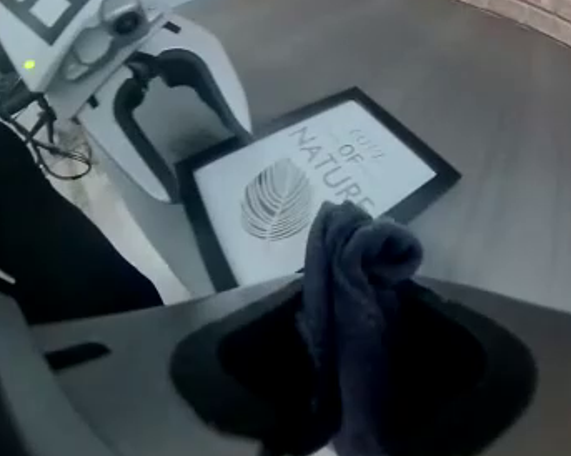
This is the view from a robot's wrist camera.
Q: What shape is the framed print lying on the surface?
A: The framed print is rectangular.
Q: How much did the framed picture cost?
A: Can't tell from the photo.
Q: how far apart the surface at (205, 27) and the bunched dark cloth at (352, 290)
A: Approximately 20.6 inches.
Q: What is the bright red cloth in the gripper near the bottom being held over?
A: The cloth is dark blue, not red; it's over the framed print's edge.
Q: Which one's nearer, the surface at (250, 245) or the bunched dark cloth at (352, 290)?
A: The bunched dark cloth at (352, 290).
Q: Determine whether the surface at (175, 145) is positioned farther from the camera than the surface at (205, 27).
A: Nope.
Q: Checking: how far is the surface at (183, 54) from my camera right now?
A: Approximately 6.1 inches.
